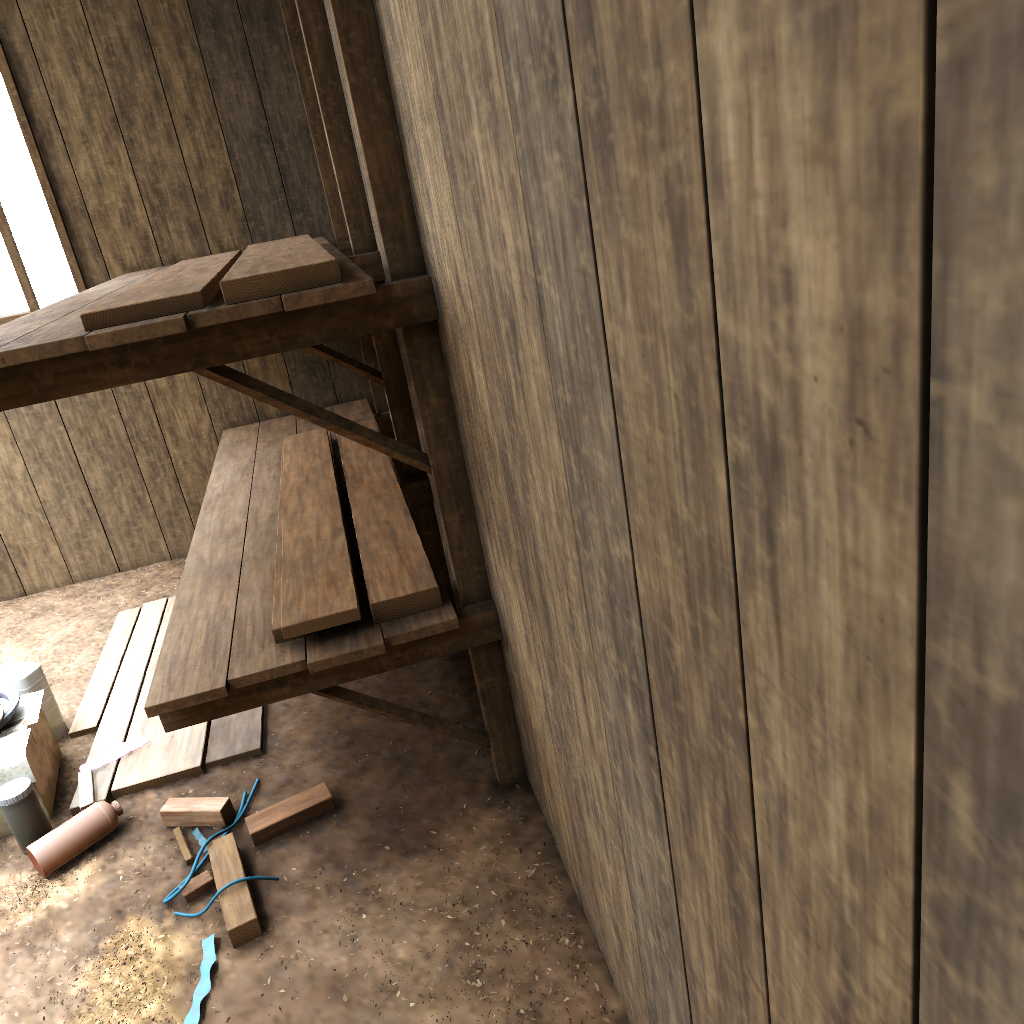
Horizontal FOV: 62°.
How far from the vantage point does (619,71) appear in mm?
544

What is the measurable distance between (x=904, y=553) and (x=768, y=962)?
0.466m

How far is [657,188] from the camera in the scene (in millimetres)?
531

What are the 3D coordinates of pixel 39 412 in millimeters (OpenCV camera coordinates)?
(-1936, -408, 3482)

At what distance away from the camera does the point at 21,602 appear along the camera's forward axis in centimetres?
365.0

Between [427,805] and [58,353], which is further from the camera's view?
[427,805]

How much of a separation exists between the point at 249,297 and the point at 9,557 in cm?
285.0

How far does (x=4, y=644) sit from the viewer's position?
3.284 m

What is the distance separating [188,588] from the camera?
213.6 centimetres

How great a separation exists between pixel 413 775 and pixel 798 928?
164.1cm

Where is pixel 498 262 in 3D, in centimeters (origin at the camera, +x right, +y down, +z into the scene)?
(-1.6, -29.6, 100.7)

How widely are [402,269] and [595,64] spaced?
105.6 centimetres

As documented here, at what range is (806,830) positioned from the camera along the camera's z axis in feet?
1.809

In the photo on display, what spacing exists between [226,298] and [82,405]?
246.1 centimetres

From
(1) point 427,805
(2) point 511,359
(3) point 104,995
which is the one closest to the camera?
(2) point 511,359

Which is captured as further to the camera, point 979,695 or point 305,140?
point 305,140

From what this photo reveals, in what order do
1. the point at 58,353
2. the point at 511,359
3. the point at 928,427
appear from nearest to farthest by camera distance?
the point at 928,427
the point at 511,359
the point at 58,353

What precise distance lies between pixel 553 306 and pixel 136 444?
10.626 ft

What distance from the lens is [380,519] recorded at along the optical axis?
2.216 meters

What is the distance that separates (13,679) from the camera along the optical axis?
246.4 cm

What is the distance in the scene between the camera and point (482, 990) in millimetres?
1547

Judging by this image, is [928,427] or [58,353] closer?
[928,427]

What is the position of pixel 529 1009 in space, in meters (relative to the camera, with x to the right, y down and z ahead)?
(0.031, 0.876, 1.496)
